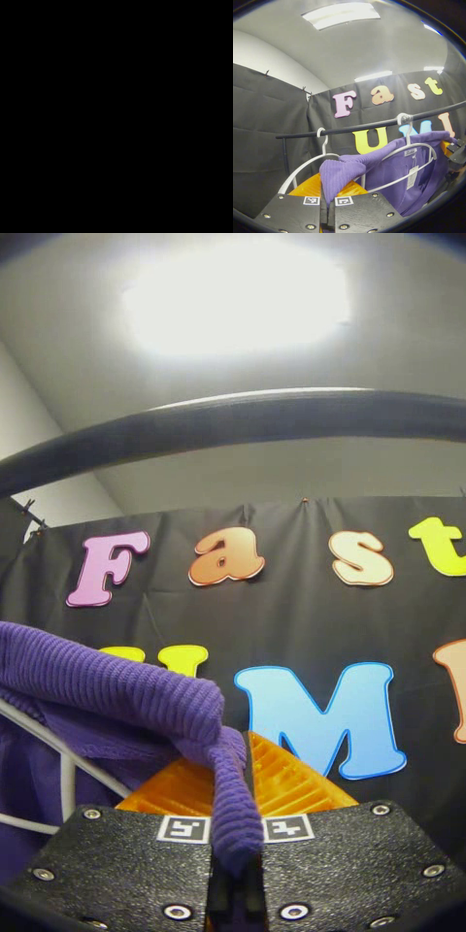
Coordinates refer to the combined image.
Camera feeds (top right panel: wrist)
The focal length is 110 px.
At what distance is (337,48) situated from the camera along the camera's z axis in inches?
67.91

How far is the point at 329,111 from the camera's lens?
1196 mm

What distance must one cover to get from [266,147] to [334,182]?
36.17 inches

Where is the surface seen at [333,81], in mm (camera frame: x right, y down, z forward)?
(-433, -1158, 2881)

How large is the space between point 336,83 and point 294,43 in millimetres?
1818

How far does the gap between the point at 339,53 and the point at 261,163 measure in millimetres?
2487

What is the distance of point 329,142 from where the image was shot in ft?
3.394

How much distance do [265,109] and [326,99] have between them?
74.5cm

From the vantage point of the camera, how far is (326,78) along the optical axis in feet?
8.705

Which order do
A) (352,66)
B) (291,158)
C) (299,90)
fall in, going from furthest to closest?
1. (352,66)
2. (299,90)
3. (291,158)

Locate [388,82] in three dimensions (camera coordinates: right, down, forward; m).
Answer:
(0.490, -0.446, 1.107)

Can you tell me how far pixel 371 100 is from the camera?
1107 millimetres

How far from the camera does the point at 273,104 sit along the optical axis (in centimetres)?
85.3

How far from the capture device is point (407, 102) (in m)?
0.907

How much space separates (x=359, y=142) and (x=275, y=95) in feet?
3.403

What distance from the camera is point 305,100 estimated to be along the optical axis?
1.319 meters

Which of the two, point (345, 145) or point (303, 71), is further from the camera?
point (303, 71)

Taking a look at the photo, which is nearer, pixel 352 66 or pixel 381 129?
pixel 381 129

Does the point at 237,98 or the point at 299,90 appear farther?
the point at 299,90

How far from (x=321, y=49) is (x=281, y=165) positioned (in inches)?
92.12

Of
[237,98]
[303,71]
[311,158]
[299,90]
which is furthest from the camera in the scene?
[303,71]

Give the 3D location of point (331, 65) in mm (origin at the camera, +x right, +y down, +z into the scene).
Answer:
(-382, -1409, 2212)

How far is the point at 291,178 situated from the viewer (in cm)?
14.9
